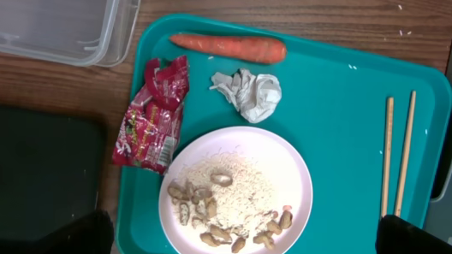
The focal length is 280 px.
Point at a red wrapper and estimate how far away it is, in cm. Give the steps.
Location: (150, 113)
Edge pixels: (140, 166), (170, 62)
Apparent size = sqrt((170 - 140)^2 + (166 - 62)^2) = 108 px
Real size ≈ 11.8 cm
Depth = focal length * real size / apparent size = 280 * 11.8 / 108 = 30.6 cm
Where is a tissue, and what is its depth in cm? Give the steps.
Location: (249, 92)
Edge pixels: (233, 105), (260, 73)
Apparent size = sqrt((260 - 233)^2 + (105 - 73)^2) = 42 px
Real size ≈ 4.6 cm
Depth = focal length * real size / apparent size = 280 * 4.6 / 42 = 30.7 cm
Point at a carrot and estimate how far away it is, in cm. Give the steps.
Location: (227, 47)
Edge pixels: (171, 41), (286, 52)
Apparent size = sqrt((286 - 171)^2 + (52 - 41)^2) = 116 px
Real size ≈ 12.7 cm
Depth = focal length * real size / apparent size = 280 * 12.7 / 116 = 30.7 cm
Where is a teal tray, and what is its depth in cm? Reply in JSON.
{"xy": [347, 101], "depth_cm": 36.3}
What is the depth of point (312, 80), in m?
0.35
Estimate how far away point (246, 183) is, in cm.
34.1
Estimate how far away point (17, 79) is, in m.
0.29
